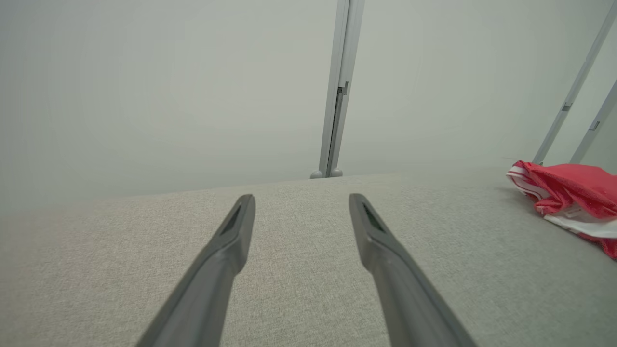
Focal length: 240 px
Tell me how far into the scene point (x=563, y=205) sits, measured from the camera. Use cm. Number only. 33.2
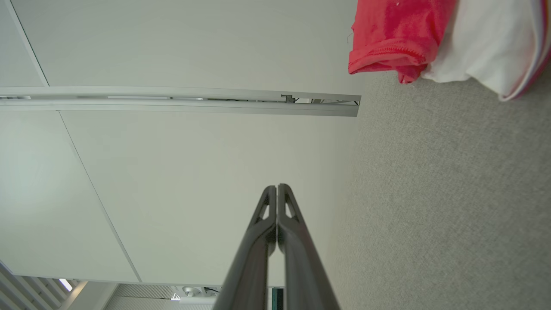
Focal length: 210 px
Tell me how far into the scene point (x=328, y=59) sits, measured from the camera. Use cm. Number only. 62.3
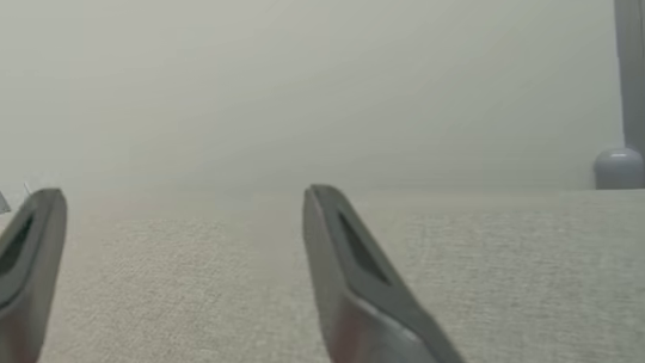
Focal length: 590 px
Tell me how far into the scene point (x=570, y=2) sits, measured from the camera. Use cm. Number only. 57.8
